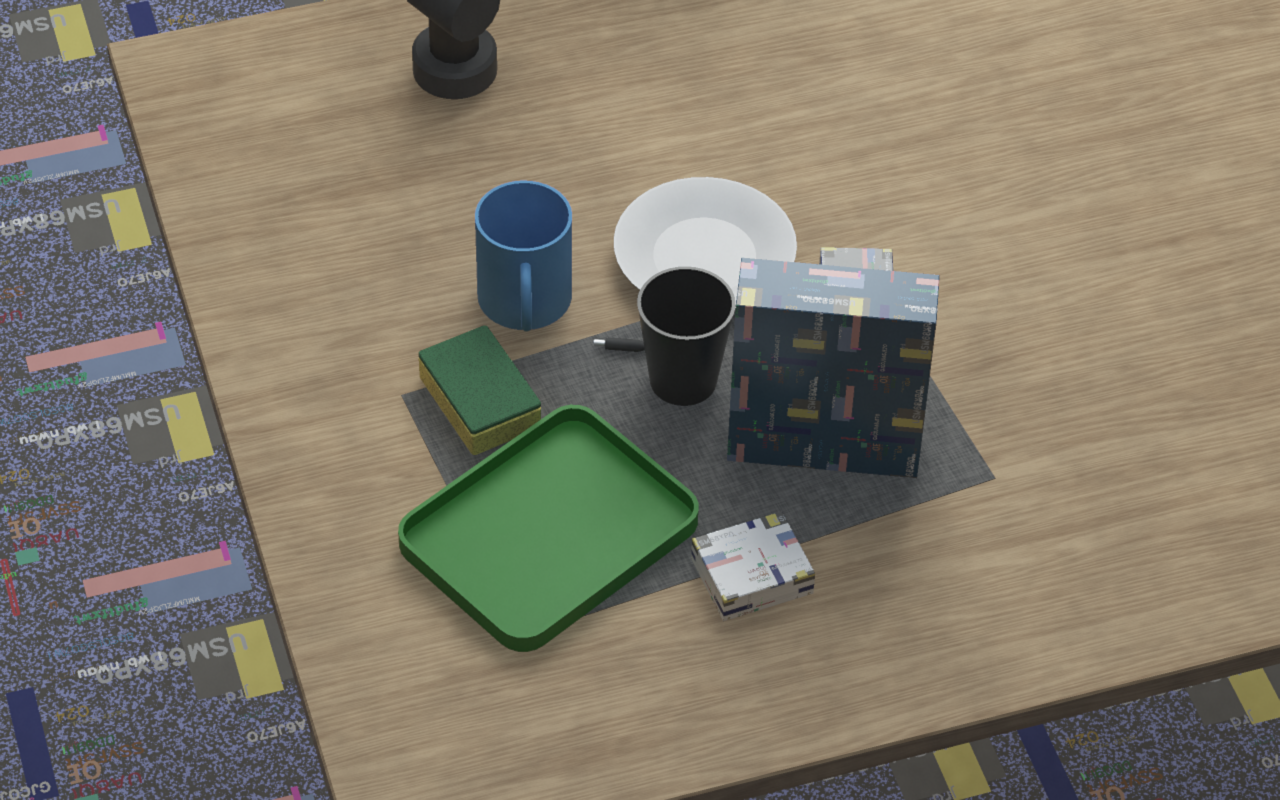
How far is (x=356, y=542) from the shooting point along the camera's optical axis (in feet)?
9.52

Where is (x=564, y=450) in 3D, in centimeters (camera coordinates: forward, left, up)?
(296.9, 6.7, -4.5)

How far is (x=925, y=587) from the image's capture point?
2881 mm

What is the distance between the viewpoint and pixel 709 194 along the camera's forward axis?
316.0 cm

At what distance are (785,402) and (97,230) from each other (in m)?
1.54

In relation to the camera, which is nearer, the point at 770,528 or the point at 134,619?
the point at 770,528

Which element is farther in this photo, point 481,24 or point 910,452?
point 481,24

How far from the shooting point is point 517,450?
2.96 metres

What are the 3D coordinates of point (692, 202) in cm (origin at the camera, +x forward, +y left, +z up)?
(315.8, -4.9, 18.6)

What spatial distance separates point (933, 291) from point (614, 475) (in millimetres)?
337

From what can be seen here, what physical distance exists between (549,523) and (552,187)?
0.32 m

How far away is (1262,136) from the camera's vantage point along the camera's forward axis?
3.24 meters

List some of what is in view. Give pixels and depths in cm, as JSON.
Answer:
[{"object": "box", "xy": [831, 367], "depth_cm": 285.7}]

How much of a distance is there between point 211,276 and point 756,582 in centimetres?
62.0

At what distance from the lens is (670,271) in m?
2.97

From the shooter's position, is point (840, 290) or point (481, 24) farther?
point (481, 24)

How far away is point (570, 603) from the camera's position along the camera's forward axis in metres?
2.86

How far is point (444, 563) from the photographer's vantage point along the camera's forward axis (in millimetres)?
2885
